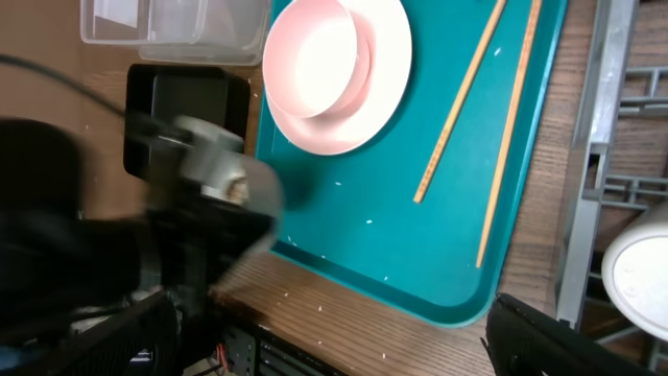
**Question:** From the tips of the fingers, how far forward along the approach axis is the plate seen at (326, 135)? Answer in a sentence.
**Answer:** The forward offset of the plate seen at (326, 135) from the gripper's fingertips along the approach axis is 291 mm.

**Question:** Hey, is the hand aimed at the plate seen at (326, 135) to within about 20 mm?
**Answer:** No.

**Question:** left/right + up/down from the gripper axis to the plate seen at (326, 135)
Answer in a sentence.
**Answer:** The gripper should go 7 mm to the left and 33 mm down.

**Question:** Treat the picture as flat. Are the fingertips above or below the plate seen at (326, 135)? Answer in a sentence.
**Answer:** The fingertips appear below the plate seen at (326, 135) in the picture.

